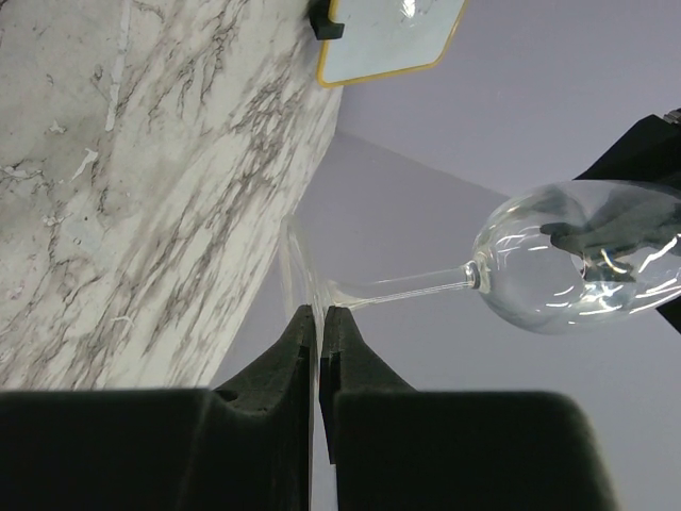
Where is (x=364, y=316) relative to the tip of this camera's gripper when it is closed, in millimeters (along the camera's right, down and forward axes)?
(47, 91, 624)

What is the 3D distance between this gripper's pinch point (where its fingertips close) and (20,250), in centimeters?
13.5

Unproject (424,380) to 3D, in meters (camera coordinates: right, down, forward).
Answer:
(0.145, 0.218, 0.743)

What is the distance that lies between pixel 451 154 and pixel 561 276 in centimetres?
72.6

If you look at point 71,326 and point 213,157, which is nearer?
point 71,326

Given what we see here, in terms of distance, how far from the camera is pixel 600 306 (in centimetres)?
18.1

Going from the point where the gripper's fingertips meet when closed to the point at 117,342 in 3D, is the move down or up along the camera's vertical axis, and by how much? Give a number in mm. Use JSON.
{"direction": "down", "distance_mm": 42}

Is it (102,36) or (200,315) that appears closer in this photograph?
(102,36)

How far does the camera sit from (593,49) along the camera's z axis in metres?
0.580

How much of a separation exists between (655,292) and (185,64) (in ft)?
0.881

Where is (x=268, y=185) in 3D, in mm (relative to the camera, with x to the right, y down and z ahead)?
(-93, -91, 530)

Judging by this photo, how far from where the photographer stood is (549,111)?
0.690 m

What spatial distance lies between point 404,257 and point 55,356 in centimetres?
66.5

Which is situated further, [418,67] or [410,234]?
[410,234]

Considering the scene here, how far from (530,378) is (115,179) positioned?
2.510 ft

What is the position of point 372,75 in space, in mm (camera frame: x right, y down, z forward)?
(37, -219, 500)

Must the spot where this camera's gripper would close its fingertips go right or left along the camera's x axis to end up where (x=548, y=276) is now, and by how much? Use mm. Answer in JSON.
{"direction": "right", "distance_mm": 95}

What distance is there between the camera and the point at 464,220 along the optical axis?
878 mm

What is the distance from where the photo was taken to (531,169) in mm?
817

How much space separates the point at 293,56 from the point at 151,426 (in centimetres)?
44.1

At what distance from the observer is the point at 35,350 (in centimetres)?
21.2

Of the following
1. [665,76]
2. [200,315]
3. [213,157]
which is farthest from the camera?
[665,76]

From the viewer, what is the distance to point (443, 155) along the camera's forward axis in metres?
0.871

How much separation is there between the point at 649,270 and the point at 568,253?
0.037 metres

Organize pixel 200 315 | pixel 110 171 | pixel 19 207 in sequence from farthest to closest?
pixel 200 315
pixel 110 171
pixel 19 207

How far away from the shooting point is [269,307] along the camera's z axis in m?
0.757

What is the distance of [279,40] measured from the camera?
0.363 metres
